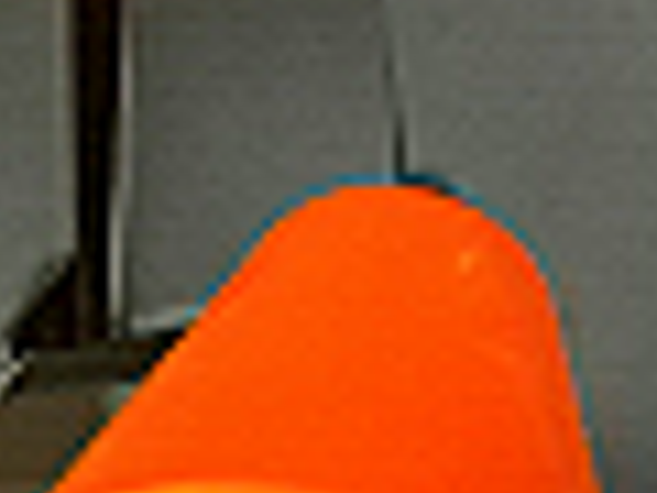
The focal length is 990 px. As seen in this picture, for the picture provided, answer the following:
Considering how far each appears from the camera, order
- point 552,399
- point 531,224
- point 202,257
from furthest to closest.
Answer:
point 202,257
point 531,224
point 552,399

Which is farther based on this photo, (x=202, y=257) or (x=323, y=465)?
(x=202, y=257)

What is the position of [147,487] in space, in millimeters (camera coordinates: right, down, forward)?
(-16, 22, 93)

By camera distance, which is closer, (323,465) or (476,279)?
(323,465)

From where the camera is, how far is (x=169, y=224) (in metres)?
0.549

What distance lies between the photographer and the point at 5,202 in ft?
1.846

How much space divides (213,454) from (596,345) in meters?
0.324

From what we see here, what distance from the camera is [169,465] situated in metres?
0.096

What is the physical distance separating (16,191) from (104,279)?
0.071 meters

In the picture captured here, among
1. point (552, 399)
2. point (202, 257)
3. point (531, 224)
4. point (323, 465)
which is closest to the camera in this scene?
point (323, 465)

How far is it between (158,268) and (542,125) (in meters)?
0.229

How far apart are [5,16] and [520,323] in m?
0.513

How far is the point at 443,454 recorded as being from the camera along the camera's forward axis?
0.325 ft

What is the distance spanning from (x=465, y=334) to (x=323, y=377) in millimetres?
28

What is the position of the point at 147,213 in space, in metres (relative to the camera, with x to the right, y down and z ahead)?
(-0.098, -0.019, 0.558)

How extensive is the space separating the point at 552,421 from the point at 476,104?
1.082ft

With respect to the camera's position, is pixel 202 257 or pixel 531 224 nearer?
pixel 531 224

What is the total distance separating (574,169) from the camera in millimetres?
414

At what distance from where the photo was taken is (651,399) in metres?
0.383

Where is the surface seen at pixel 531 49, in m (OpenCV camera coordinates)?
(0.091, -0.088, 0.430)

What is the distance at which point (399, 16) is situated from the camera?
46.4 centimetres

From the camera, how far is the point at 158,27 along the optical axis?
589 millimetres

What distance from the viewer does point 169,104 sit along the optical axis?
0.571 metres
